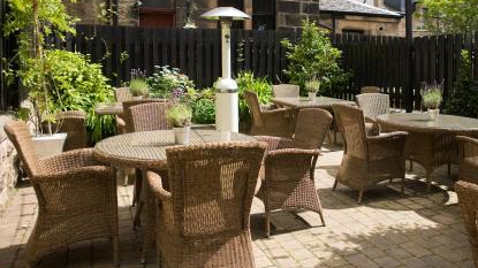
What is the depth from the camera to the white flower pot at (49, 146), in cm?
504.7
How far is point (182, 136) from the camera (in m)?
3.65
